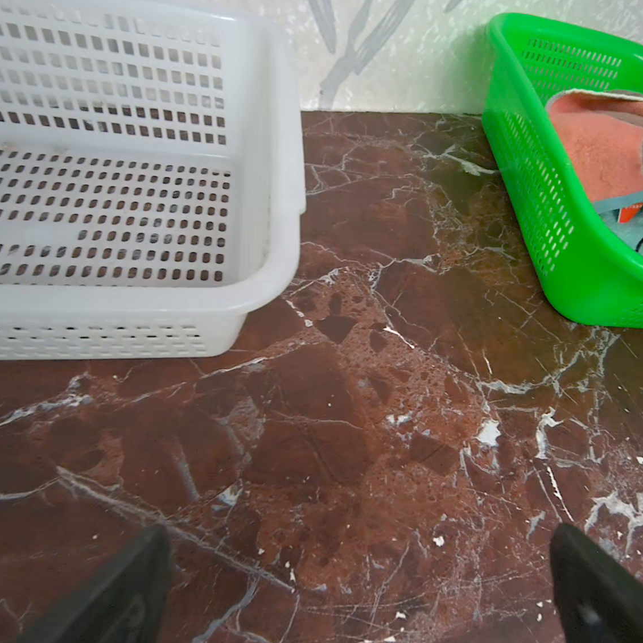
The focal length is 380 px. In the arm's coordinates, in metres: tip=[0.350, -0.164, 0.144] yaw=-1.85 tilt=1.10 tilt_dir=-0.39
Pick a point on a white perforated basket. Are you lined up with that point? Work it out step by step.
White perforated basket: at (61, 184)
Spot straight below the gripper: (305, 591)
Error right in the picture: about -0.208 m
Error up in the picture: about 0.247 m
Picture right, in the arm's axes = (cos(yaw), sin(yaw)) = (cos(-1.85), sin(-1.85)) = (-0.276, -0.961)
Picture up, in the arm's axes = (-sin(yaw), cos(yaw)) = (0.961, -0.276)
Move = error right * picture right + error up * picture up = -0.208 * (-0.276, -0.961) + 0.247 * (0.961, -0.276) = (0.295, 0.132) m
Target = tip + move = (0.350, -0.164) + (0.295, 0.132) = (0.645, -0.032) m
Length of the move = sqrt(0.295^2 + 0.132^2) = 0.323 m
Lined up (within 0.02 m)? 0.323 >= 0.02, so no
